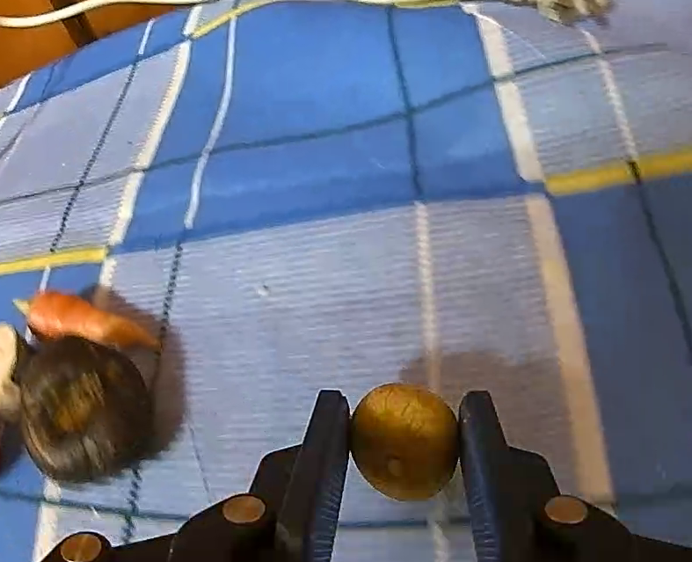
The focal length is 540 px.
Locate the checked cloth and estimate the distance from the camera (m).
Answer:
(679, 266), 0.144 m

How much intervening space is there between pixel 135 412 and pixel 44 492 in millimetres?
56

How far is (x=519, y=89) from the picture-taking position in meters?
0.186

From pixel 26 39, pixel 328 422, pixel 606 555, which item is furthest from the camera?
pixel 26 39

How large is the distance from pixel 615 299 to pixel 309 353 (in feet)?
0.309

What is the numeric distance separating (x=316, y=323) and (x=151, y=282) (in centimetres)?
7.4

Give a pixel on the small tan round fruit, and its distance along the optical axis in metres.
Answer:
[403, 442], 0.110 metres

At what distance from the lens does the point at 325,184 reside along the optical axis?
0.205 metres

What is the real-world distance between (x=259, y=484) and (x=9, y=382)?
0.132 metres

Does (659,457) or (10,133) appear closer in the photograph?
(659,457)

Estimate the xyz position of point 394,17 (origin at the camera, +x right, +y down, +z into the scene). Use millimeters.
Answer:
(20, -118, 221)

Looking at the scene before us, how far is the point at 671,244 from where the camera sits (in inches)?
5.85

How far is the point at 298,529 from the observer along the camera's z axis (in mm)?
76

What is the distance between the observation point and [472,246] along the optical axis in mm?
171

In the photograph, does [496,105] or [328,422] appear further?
[496,105]

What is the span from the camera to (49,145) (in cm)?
29.1

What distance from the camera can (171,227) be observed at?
8.50 inches

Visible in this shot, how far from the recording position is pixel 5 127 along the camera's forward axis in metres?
0.332

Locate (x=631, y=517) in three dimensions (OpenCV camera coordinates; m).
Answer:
(0.069, 0.060, 0.111)
